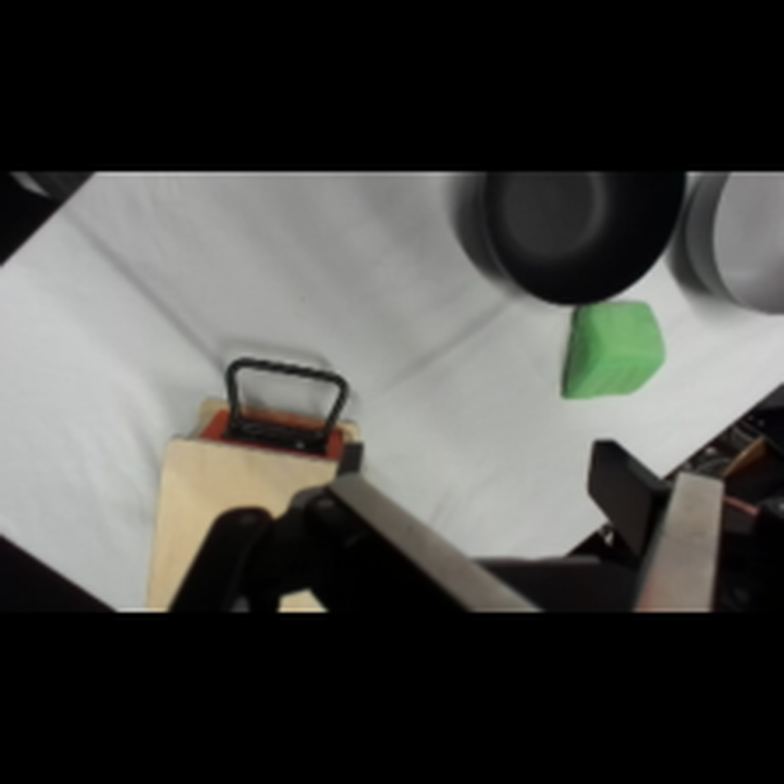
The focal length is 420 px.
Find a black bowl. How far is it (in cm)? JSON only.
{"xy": [565, 239], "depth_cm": 41.3}
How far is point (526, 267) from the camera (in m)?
0.410
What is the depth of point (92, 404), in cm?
39.6
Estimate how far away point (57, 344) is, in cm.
37.8
